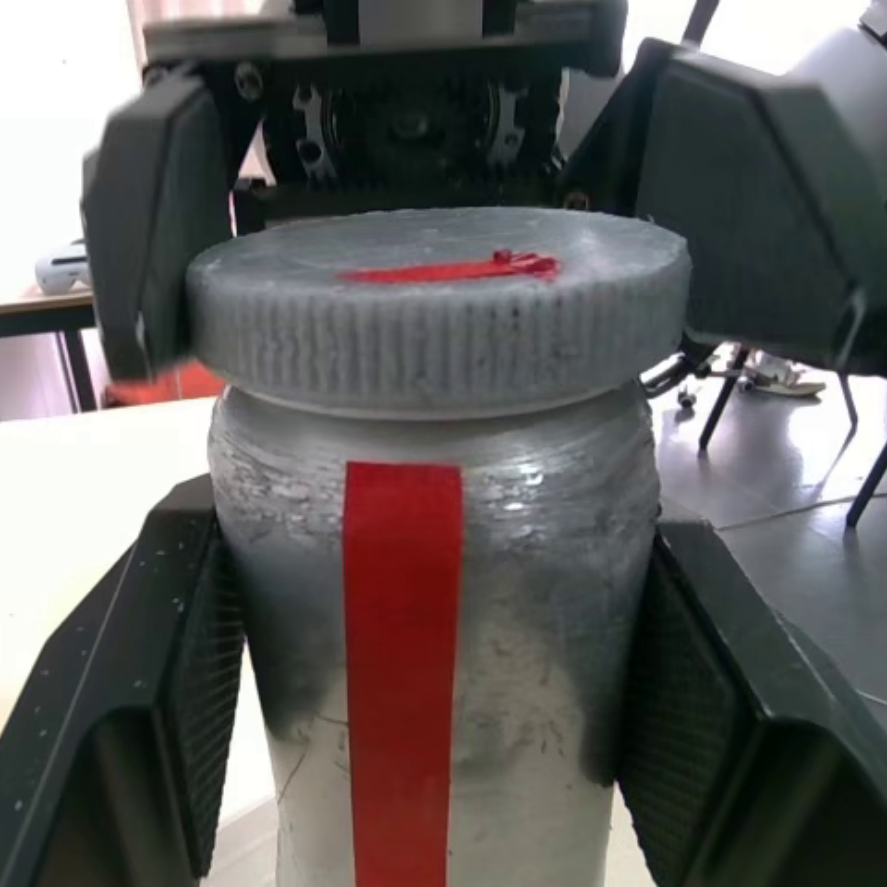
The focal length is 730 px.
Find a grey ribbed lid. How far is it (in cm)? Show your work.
Pixel: (296, 333)
Edges: (193, 312), (682, 312)
Size in pixels = 682 − 193 = 489 px
True size ≈ 4.3 cm
Depth = focal length × true size ÷ size in pixels = 730 × 4.3 ÷ 489 = 6.4 cm
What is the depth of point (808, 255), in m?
0.064
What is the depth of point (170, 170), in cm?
7.0
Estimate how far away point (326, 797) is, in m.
0.076
